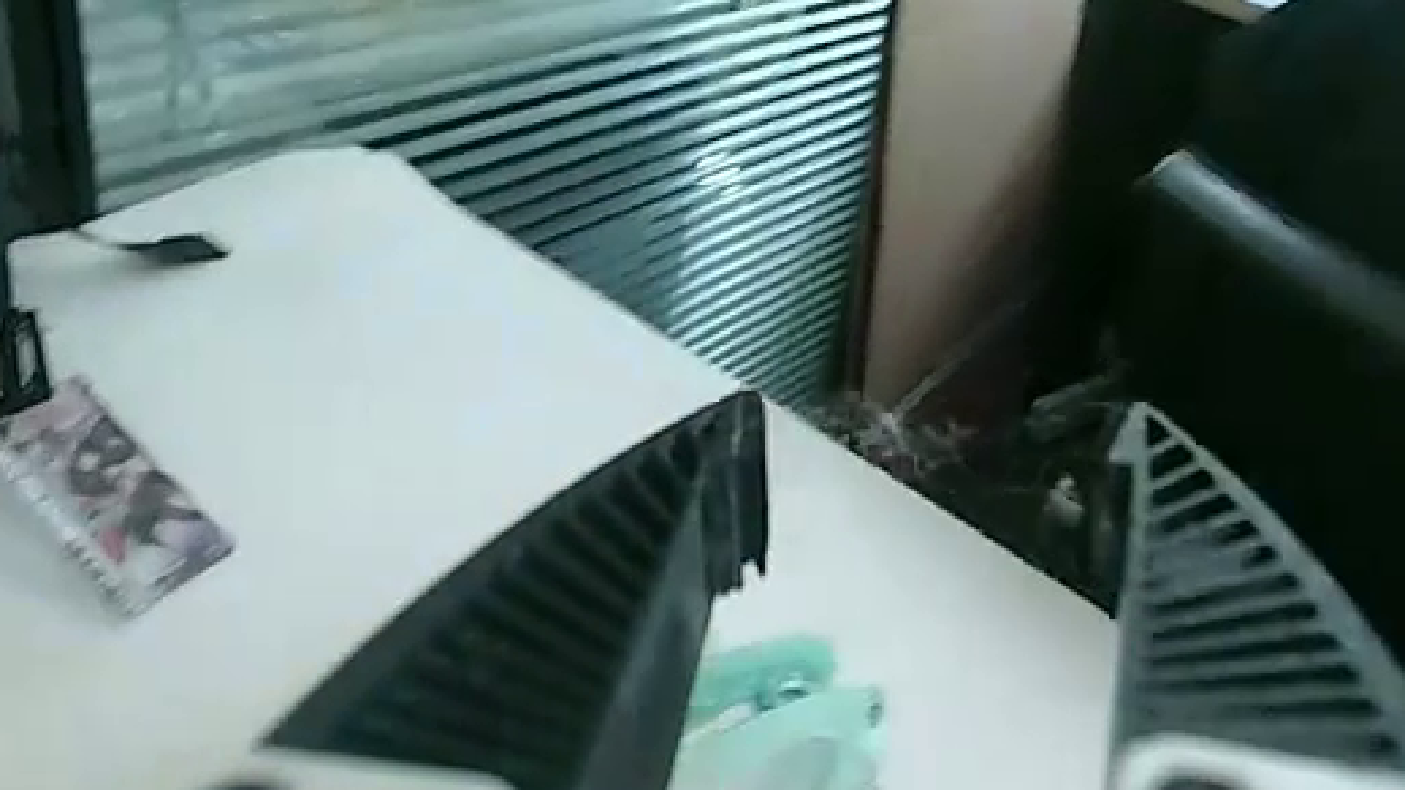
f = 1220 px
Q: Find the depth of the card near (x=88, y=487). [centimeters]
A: ~47.8 centimeters
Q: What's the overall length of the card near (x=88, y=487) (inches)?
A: ~3.7 inches
